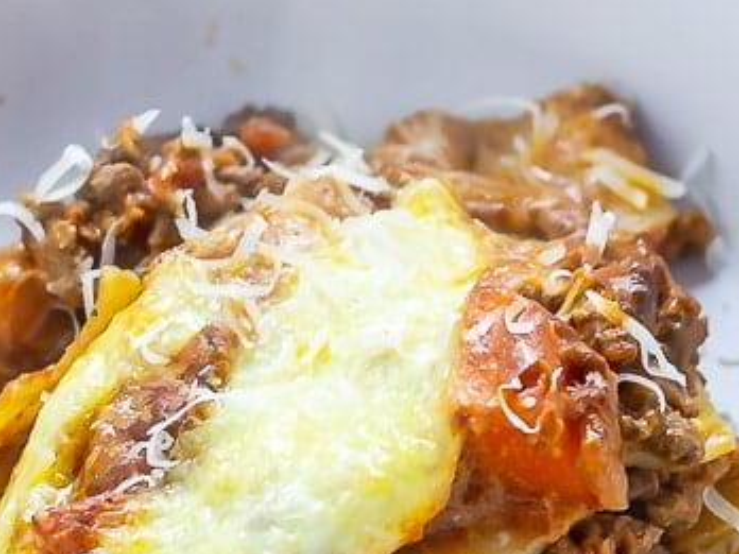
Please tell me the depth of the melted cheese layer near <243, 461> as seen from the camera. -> 475 millimetres.
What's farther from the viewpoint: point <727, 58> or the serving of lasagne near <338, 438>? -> Point <727, 58>.
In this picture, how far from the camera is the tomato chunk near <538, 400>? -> 474 millimetres.
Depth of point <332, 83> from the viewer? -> 593 millimetres.
